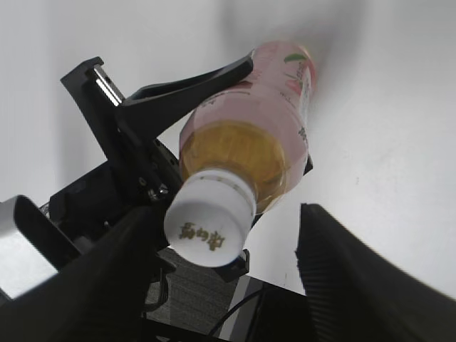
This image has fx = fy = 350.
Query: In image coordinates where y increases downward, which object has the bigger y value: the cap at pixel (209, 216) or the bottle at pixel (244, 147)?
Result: the cap
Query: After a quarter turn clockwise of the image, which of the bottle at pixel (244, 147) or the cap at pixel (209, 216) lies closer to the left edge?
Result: the cap
